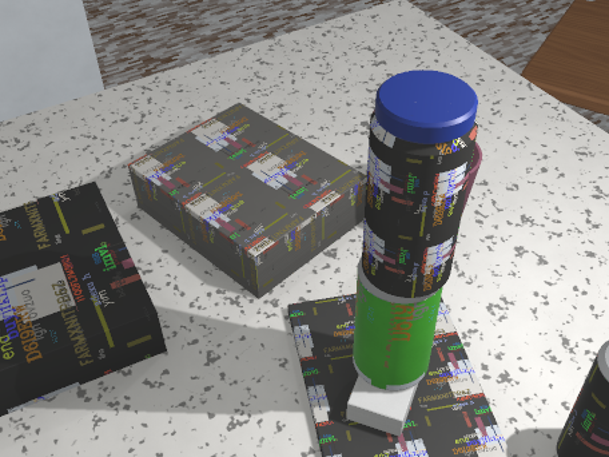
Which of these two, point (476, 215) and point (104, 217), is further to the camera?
point (476, 215)

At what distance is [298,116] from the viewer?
95.9 cm

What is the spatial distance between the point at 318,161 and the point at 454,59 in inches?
14.96

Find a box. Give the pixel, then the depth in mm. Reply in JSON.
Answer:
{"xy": [46, 299], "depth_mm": 653}

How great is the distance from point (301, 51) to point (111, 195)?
1.294ft

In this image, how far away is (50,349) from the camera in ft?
2.01

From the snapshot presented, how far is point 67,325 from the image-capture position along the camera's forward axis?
2.069ft

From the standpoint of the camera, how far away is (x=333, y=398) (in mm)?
628

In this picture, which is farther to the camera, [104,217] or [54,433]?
[104,217]

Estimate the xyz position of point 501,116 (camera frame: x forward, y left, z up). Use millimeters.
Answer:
(951, -260, 147)

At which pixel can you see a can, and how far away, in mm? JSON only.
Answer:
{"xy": [393, 336], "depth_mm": 548}

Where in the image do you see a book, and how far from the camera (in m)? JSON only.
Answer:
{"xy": [433, 434], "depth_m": 0.601}

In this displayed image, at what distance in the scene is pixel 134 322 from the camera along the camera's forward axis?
0.64m

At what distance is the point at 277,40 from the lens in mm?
1106

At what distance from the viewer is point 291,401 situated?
63.9 centimetres

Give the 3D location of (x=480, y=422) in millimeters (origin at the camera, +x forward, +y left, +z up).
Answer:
(608, -151, -167)

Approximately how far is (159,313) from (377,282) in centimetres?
28.7

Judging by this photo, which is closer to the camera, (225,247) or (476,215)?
(225,247)

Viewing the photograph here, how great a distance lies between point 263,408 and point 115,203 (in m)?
0.34

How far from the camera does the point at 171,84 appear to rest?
102.1cm
